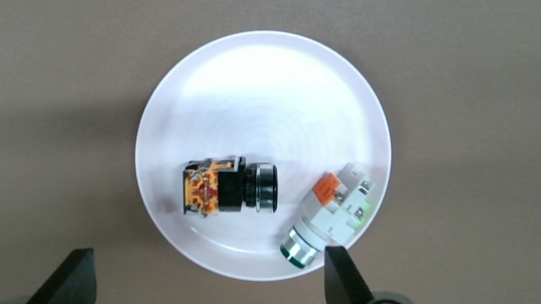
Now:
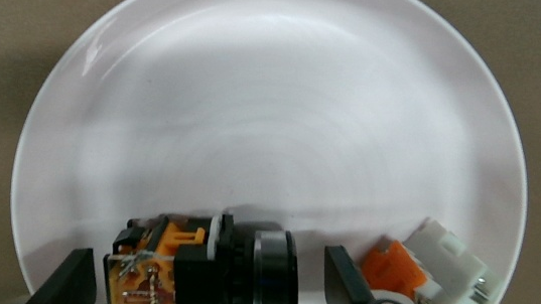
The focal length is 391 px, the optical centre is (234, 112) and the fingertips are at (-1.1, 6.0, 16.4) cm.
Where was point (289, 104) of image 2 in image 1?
[274, 100]
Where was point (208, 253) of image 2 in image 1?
[234, 169]
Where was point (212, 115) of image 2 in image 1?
[234, 105]
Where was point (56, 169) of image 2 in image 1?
[157, 132]
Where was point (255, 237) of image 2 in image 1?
[257, 166]
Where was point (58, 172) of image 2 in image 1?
[158, 135]
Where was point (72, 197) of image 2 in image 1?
[163, 148]
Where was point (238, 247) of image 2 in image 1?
[248, 171]
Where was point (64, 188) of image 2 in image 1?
[160, 143]
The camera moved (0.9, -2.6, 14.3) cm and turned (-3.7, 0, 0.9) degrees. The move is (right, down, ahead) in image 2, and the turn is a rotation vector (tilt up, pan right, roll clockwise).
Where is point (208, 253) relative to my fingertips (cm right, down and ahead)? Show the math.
Same point in image 1: (234, 169)
Lens distortion: small
Without the rotation = (234, 169) rotated by (3.7, 0, -0.9) degrees = (235, 143)
Disparity in y = 143 − 253 = -110 px
Pixels from centre = 143 − 112 = 31 px
Depth = (focal length × move down − pixels from centre × move ahead) / disparity = (391 × (-2.6) − 31 × 14.3) / (-110) = (-1016.6 − 443.3) / (-110) = -1459.9 / (-110) = 13.3 cm
Right of the camera = (x − centre x) × depth / focal length = (208 − 234) × 13.3 / 391 = -0.9 cm
Down from the camera = (y − centre y) × depth / focal length = (253 − 112) × 13.3 / 391 = 4.8 cm
From the fingertips = (right, down, depth) − fingertips = (-0.9, 4.8, 13.3) − (-1.1, 6.0, 16.4) = (0.2, -1.2, -3.1) cm
If I closed now, would that point be between the fingertips? maybe
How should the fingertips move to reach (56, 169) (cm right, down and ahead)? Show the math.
Same point in image 1: (157, 132)
Lens distortion: small
Without the rotation = (157, 132) rotated by (3.7, 0, -0.9) degrees = (157, 108)
Disparity in x = 157 − 56 = 101 px
Pixels from centre = 157 − 234 = -77 px
Depth = (focal length × move right − pixels from centre × move ahead) / disparity = (391 × 0.9 − (-77) × 14.3) / 101 = (351.9 − (-1101.1)) / 101 = 1453 / 101 = 14.4 cm
Right of the camera = (x − centre x) × depth / focal length = (56 − 234) × 14.4 / 391 = -6.6 cm
Down from the camera = (y − centre y) × depth / focal length = (169 − 112) × 14.4 / 391 = 2.1 cm
From the fingertips = (right, down, depth) − fingertips = (-6.6, 2.1, 14.4) − (-1.1, 6.0, 16.4) = (-5.5, -3.9, -2.0) cm
If I closed now, would that point be between the fingertips? no
